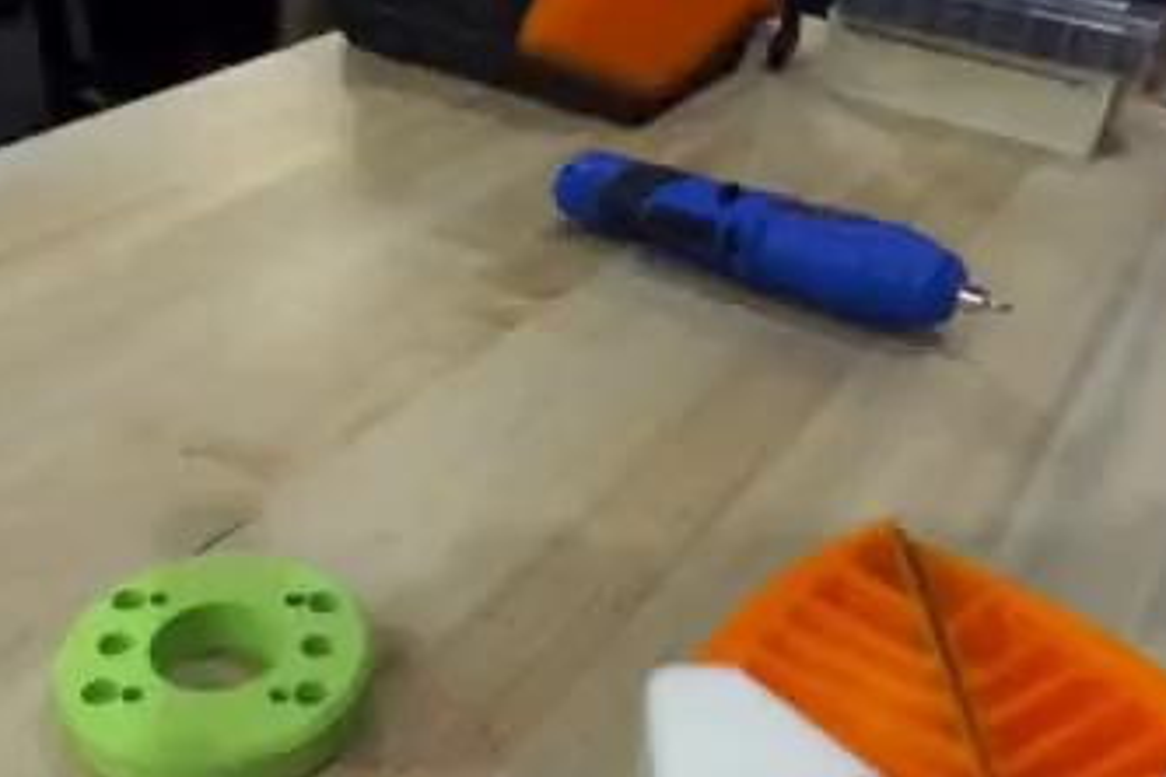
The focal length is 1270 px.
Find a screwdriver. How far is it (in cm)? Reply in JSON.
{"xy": [828, 257], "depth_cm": 58.1}
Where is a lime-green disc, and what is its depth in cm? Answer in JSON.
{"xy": [215, 659], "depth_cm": 39.3}
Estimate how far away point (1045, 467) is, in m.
0.520
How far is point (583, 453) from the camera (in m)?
0.501
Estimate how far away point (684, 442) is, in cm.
51.1
